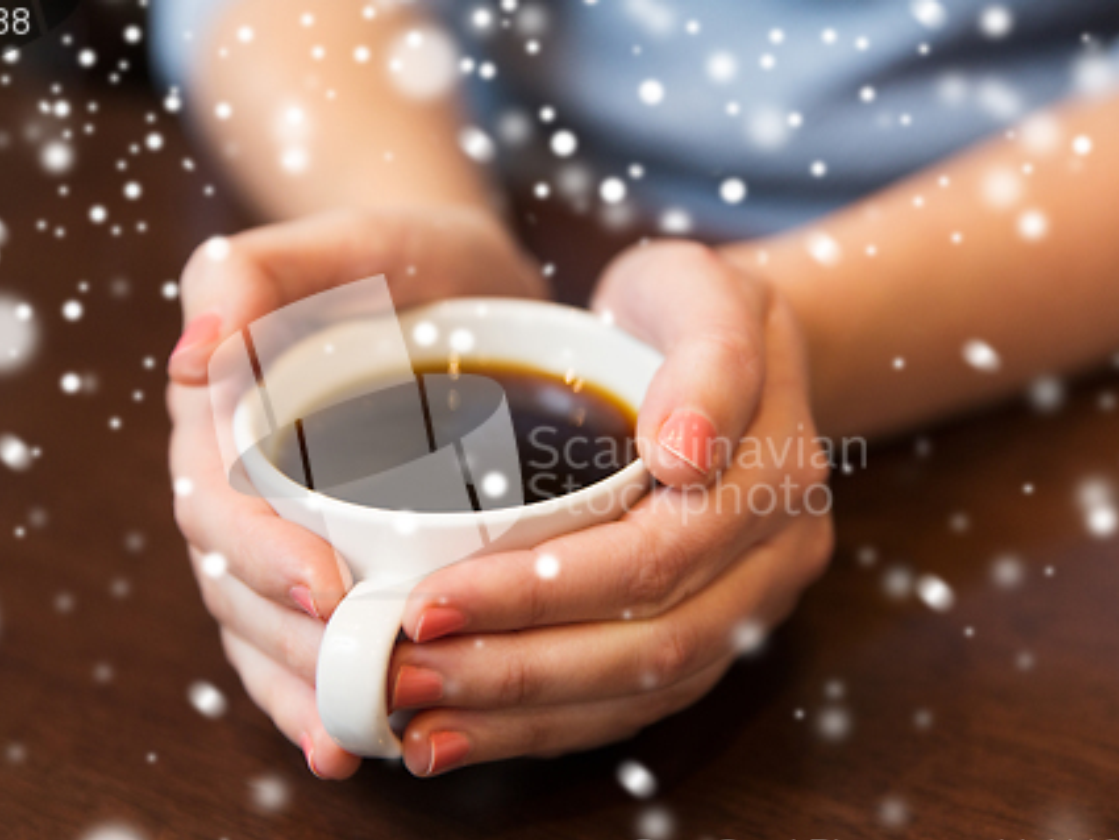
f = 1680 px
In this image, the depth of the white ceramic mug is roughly 0.34m.
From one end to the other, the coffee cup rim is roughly 0.09m.
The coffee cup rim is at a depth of 0.34m.
